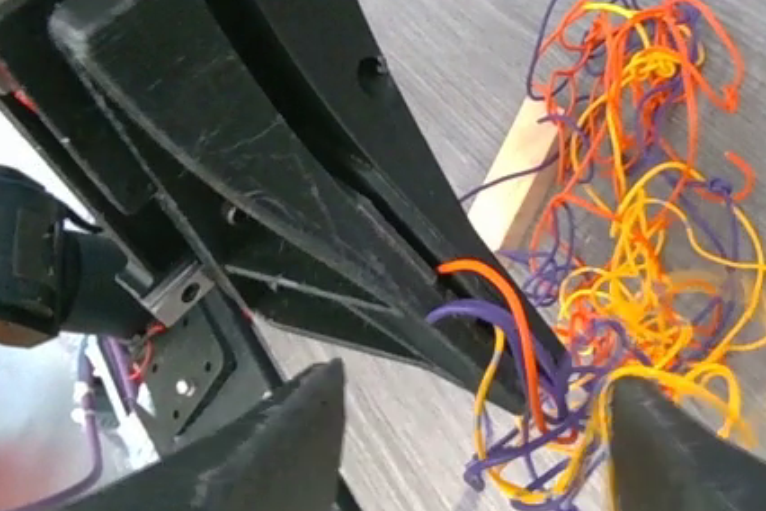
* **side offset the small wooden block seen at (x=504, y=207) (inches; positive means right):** 0.3
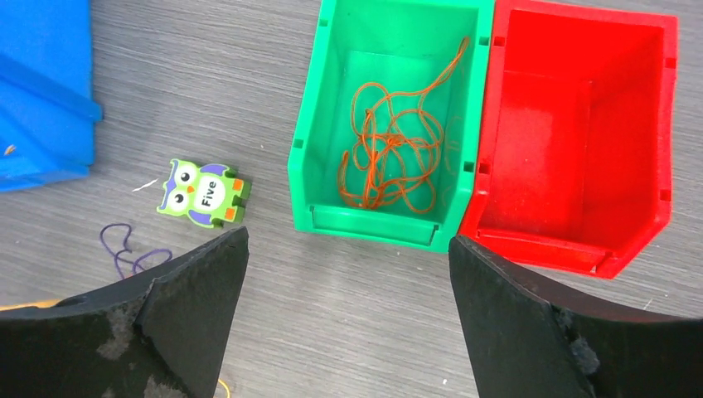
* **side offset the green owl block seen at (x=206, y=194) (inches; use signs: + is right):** -4.8
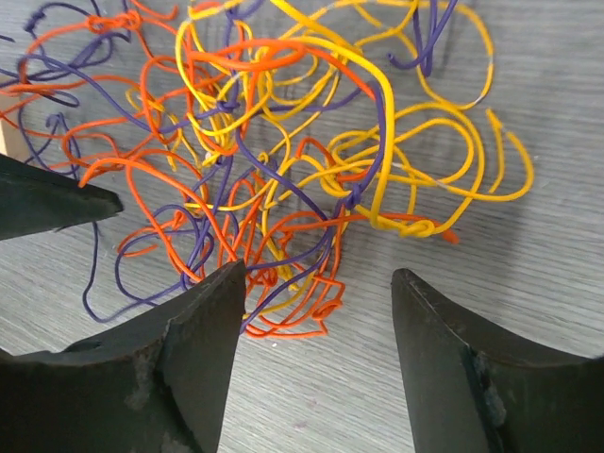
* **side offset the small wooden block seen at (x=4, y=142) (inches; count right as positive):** -7.6
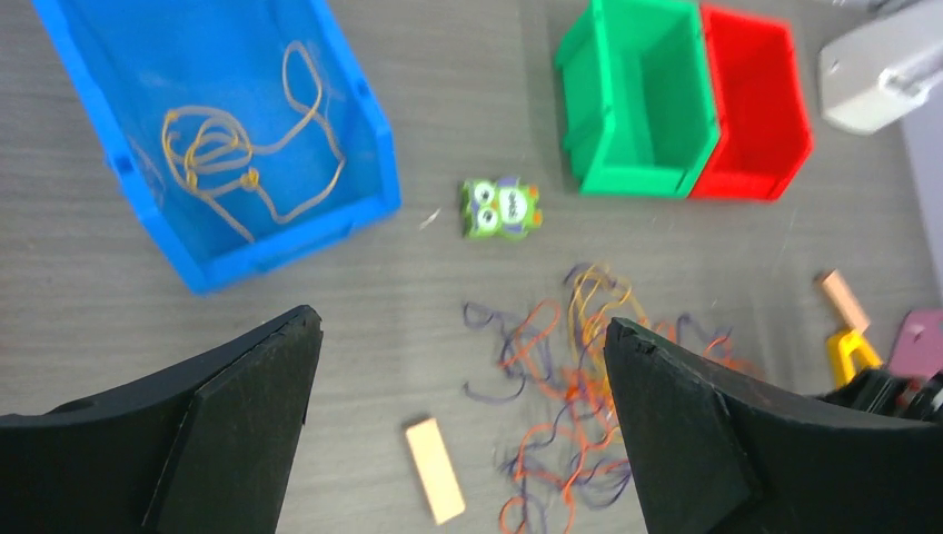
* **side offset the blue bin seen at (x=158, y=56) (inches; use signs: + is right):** -9.4
